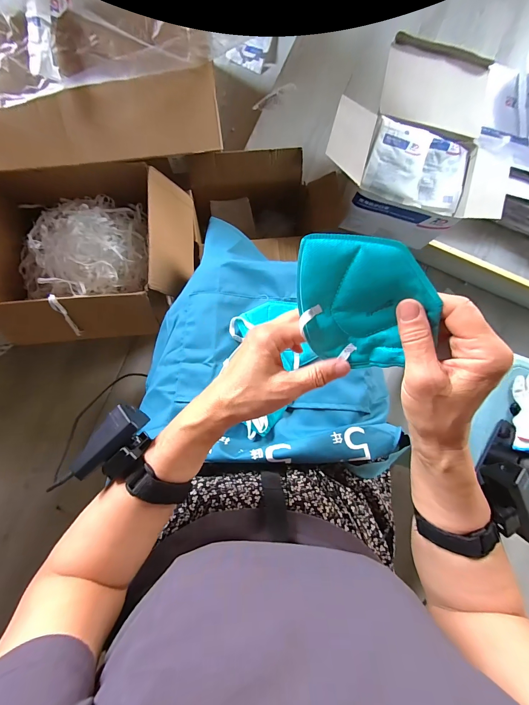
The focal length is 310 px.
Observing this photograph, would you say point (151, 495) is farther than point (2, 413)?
No

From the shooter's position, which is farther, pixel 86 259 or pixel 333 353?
pixel 86 259

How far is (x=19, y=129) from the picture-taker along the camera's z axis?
45.7 centimetres

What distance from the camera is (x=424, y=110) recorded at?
0.739 metres

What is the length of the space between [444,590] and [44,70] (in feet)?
2.691

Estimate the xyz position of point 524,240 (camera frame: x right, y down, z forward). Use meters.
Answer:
(0.705, -0.305, 0.831)

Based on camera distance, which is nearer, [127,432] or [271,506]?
[127,432]

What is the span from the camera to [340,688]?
0.161 meters

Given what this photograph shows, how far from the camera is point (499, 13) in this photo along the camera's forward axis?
2.916 feet

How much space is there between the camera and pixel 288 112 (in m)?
0.852

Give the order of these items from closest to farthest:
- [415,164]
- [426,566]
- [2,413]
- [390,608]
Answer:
[390,608]
[426,566]
[415,164]
[2,413]

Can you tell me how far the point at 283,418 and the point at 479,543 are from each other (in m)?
0.242

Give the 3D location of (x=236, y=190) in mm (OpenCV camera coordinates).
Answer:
(-75, -430, 812)

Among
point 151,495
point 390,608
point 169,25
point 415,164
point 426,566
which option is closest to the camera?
point 390,608

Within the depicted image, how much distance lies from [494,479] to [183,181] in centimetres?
85.6

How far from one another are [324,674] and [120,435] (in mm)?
214

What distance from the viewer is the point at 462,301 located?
0.226m

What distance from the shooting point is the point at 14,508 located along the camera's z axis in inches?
33.40

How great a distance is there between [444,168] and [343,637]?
2.920 feet

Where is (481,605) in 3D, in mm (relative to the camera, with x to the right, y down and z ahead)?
(199, 231, 280)

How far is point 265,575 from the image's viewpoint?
0.738 ft

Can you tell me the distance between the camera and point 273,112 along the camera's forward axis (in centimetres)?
85.3

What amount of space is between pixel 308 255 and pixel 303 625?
0.249 m
